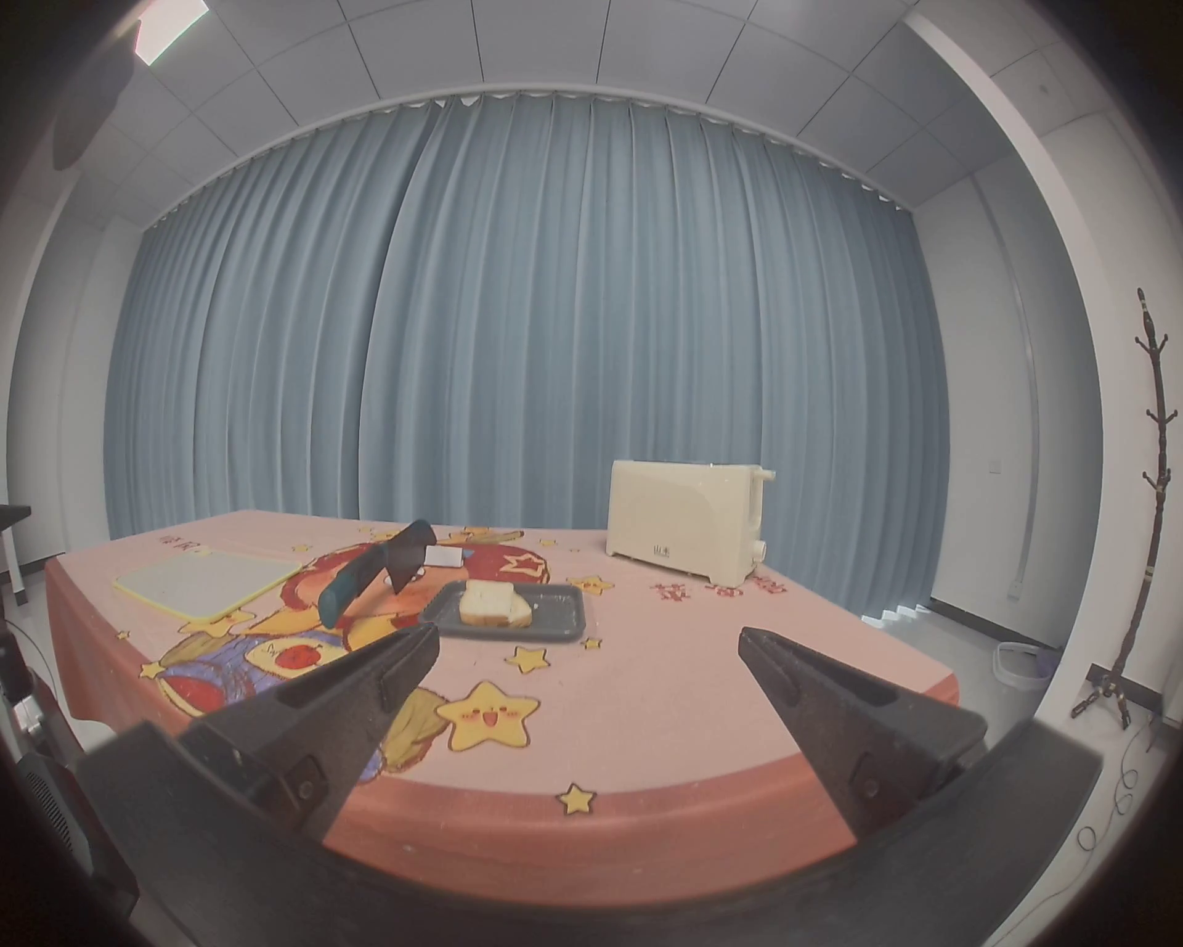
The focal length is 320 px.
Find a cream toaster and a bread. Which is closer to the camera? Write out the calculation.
Cream toaster: pixel (687, 518), depth ≈ 41.9 cm
Bread: pixel (487, 603), depth ≈ 27.6 cm
Comparison: 27.6 < 41.9
Closer to the camera: bread
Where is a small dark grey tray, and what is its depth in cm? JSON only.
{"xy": [556, 606], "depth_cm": 32.9}
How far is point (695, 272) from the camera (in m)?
1.140
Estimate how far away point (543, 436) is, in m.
1.147
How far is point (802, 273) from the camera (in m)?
1.175
